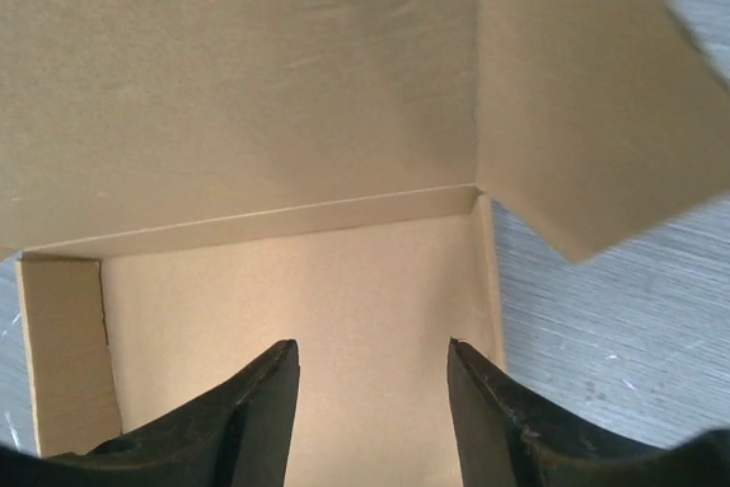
The paper box near [248, 230] sits 17 centimeters from the gripper's fingertips.
